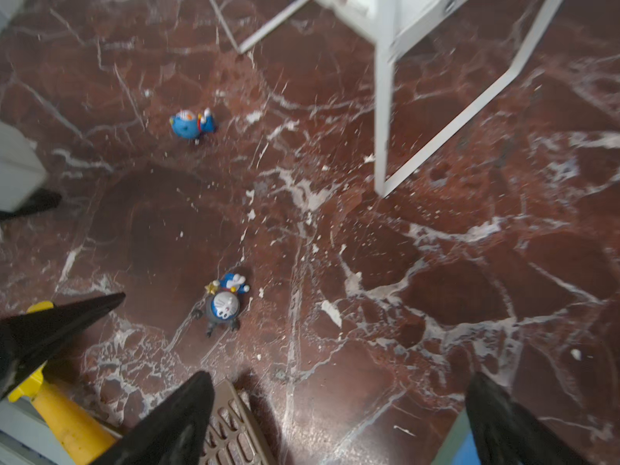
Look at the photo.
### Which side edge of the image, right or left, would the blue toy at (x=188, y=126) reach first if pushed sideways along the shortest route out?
left

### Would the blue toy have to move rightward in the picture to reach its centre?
yes

